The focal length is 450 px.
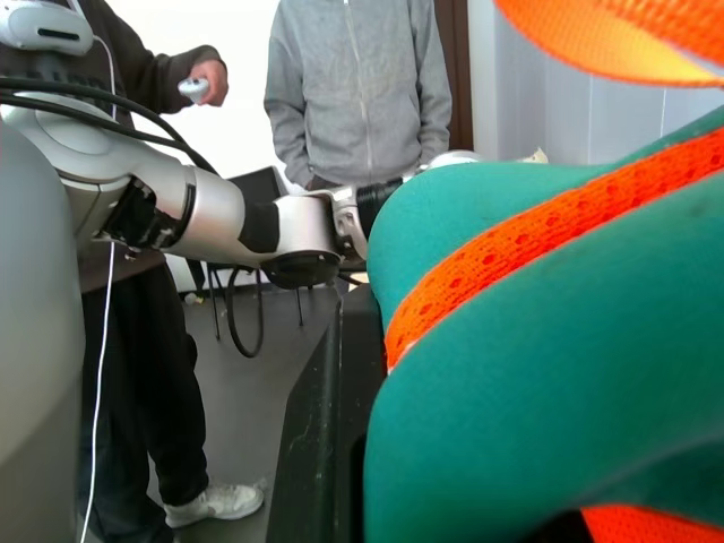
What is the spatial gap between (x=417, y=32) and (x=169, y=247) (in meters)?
0.918

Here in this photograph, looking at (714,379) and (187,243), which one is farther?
(187,243)

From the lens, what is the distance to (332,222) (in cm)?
37.6

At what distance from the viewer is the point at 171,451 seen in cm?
91.3

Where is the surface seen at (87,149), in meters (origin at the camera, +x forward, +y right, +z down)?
(0.245, -0.152, -0.068)

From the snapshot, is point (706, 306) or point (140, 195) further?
point (140, 195)

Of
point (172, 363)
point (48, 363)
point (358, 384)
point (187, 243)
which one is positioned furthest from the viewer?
point (172, 363)

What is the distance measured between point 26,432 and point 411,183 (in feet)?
0.715

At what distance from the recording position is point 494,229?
64mm

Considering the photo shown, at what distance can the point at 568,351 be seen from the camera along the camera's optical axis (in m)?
0.047

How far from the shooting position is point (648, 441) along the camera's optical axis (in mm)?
48

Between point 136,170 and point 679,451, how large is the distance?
0.292m

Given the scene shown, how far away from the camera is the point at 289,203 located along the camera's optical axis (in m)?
0.365

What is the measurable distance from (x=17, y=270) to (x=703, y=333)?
9.26 inches

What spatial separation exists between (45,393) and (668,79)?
0.263m

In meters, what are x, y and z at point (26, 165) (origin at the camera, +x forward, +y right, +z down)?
(0.199, -0.152, -0.048)

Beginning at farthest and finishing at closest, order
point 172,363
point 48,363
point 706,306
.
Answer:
point 172,363
point 48,363
point 706,306

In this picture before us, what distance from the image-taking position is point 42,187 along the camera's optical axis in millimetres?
206

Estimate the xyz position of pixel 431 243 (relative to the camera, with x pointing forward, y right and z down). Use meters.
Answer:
(0.076, 0.013, -0.004)

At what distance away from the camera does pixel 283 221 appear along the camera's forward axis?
35.6 cm

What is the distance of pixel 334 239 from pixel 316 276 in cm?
3.5

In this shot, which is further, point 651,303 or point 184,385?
point 184,385

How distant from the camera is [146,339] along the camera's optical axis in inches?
33.71
